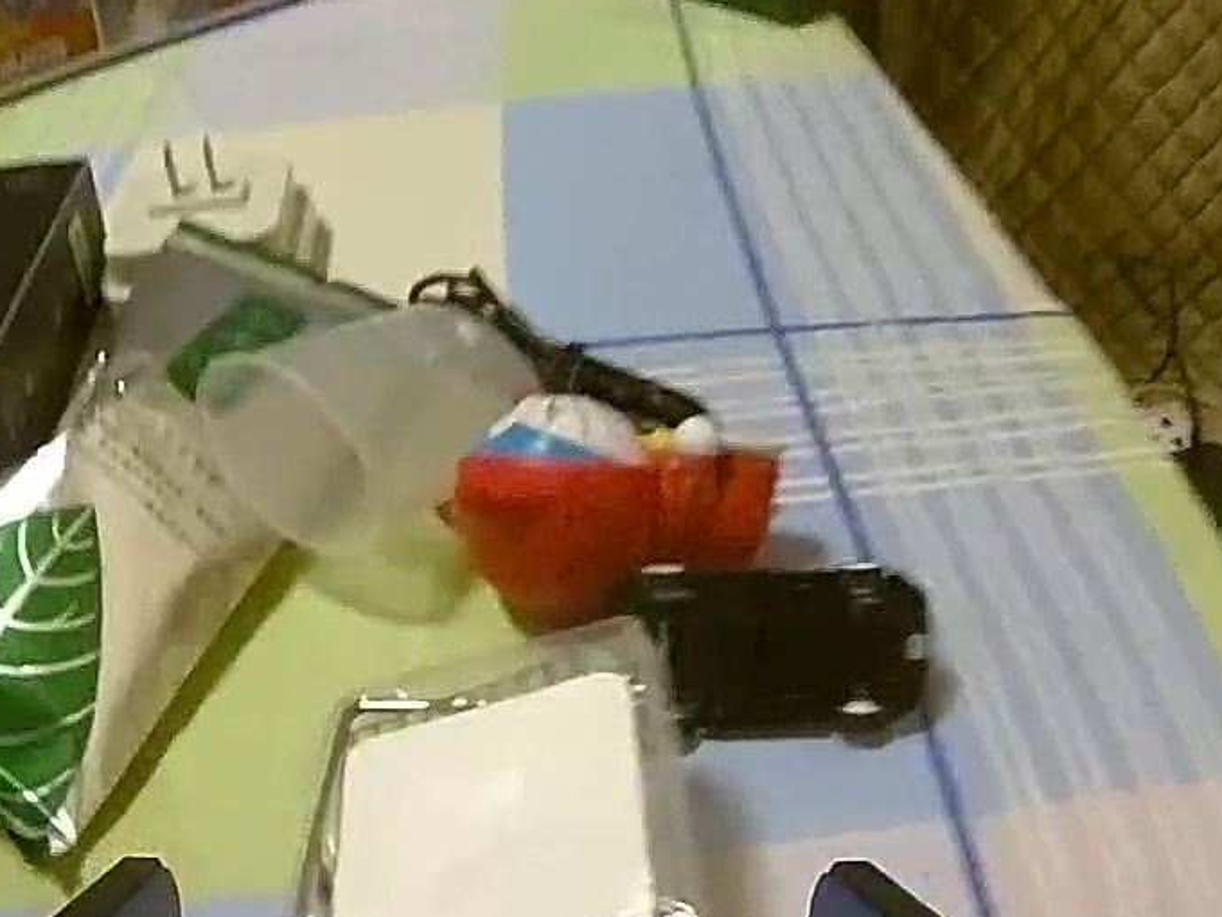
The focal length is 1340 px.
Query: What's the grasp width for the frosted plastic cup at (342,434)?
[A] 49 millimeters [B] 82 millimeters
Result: [A] 49 millimeters
